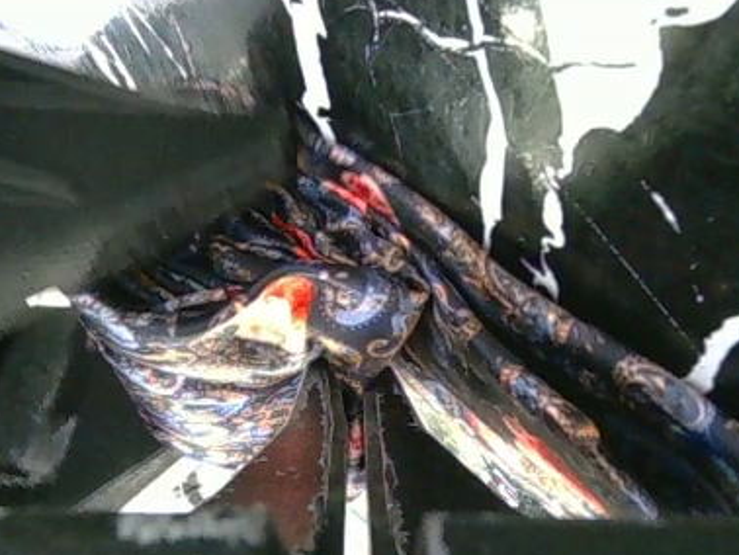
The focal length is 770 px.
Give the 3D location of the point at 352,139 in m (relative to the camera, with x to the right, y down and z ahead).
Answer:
(-0.003, -0.022, 0.122)

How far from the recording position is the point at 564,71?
0.249 ft

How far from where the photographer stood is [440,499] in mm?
83

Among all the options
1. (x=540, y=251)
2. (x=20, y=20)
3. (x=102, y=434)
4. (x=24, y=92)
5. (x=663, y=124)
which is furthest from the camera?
(x=20, y=20)

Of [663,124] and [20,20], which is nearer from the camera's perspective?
[663,124]

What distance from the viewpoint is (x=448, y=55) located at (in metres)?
0.09

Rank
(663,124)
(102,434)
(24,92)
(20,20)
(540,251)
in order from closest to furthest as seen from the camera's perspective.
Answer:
(663,124)
(540,251)
(24,92)
(102,434)
(20,20)

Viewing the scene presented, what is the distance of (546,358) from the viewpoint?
0.11m

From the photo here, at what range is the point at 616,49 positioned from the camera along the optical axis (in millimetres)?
69

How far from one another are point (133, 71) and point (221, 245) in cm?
7.4

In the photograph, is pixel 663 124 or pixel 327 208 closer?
pixel 663 124

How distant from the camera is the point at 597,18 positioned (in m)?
0.07

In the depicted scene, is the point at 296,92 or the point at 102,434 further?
the point at 102,434

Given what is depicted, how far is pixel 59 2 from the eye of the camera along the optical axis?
0.644ft

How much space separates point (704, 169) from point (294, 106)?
0.252 feet

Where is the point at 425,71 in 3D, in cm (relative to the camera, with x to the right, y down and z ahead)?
(0.7, -2.5, 9.4)

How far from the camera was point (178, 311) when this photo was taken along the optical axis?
131mm

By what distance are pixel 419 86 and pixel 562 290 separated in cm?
3.4

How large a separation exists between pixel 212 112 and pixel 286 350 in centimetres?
4.1

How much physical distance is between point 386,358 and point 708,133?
0.07m

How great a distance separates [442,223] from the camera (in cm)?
11.5

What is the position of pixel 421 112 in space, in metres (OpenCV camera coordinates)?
(0.007, -0.022, 0.101)

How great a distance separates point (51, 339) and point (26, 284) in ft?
0.30
